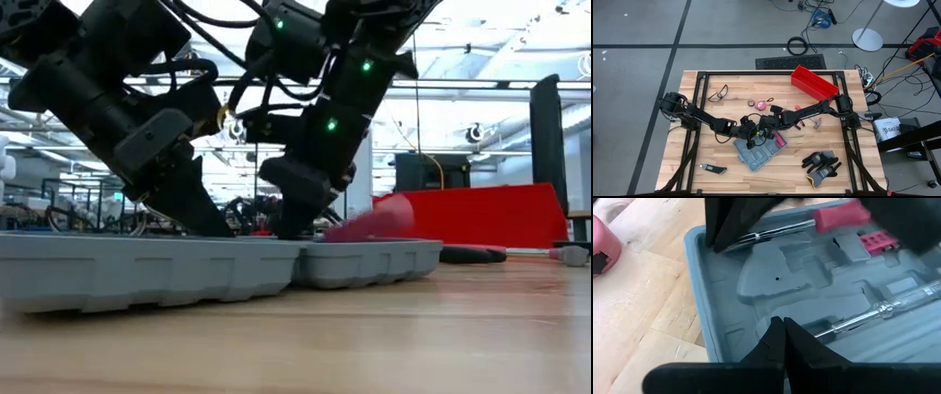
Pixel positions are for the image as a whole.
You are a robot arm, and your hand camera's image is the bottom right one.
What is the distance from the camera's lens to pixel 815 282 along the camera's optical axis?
0.134m

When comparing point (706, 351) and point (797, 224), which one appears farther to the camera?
point (797, 224)

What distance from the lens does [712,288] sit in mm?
127

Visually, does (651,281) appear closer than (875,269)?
Yes

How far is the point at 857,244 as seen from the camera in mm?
146

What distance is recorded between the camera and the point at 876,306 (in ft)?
0.425

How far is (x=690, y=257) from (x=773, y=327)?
3.06 inches

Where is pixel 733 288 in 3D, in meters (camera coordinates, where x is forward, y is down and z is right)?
(0.128, -0.007, -0.025)

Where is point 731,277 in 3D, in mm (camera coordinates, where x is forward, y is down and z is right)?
(132, -16, -27)

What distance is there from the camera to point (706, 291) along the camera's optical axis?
121 mm

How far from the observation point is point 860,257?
0.462ft

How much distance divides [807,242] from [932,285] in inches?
4.08

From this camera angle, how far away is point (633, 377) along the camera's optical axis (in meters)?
0.098

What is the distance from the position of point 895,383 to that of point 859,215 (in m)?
0.151

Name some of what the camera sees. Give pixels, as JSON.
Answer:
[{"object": "clear-handled screwdriver", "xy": [876, 312]}]

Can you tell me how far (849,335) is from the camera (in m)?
0.121

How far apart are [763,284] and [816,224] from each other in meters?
0.075
